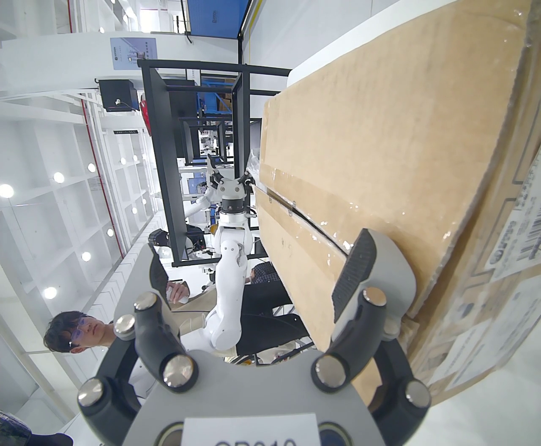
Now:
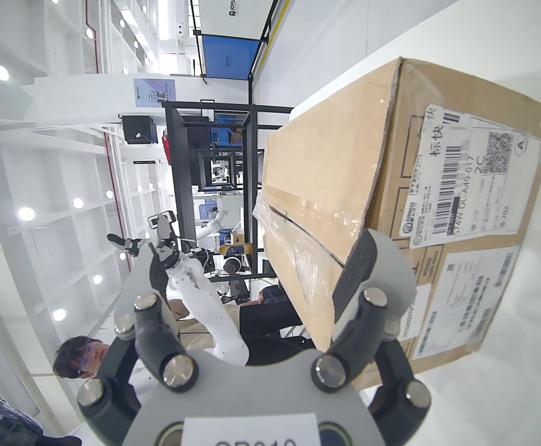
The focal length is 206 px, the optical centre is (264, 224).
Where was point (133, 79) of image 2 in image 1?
[110, 38]
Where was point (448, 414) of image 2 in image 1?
[458, 420]
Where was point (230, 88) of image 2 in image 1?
[217, 48]
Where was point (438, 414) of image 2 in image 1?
[446, 418]
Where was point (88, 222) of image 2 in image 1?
[71, 198]
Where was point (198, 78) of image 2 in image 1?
[182, 37]
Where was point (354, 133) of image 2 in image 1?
[433, 98]
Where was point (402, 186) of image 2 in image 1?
[509, 196]
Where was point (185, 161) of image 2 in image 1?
[168, 130]
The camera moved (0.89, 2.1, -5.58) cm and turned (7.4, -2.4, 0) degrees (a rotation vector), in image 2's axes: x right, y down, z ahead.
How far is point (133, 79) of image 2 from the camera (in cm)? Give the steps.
Match in image 1: (110, 38)
Lens distortion: too large to triangulate
Depth ≈ 312.8 cm
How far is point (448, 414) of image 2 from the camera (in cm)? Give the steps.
Match in image 1: (458, 420)
Lens distortion: too large to triangulate
Depth ≈ 22.8 cm
